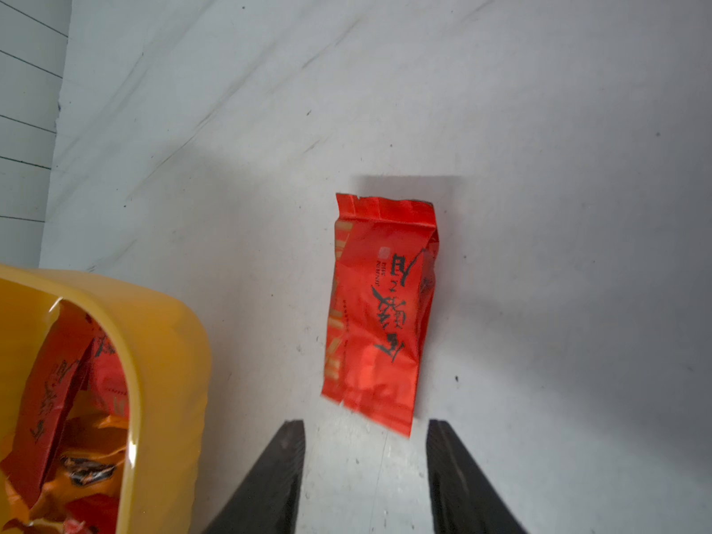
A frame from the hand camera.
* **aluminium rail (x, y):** Aluminium rail not found.
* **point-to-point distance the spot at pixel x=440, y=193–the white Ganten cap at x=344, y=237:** Not in view.
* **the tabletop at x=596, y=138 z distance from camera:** 0.111 m.
